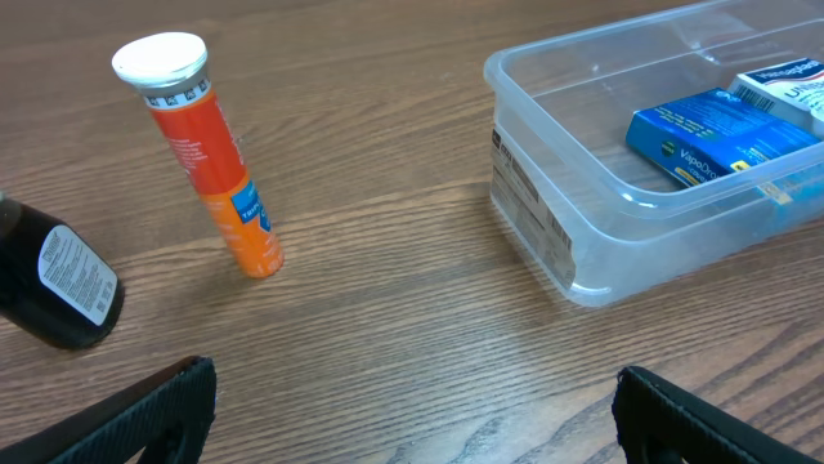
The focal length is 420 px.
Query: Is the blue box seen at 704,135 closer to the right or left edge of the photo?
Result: right
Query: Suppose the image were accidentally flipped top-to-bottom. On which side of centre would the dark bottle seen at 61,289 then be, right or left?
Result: left
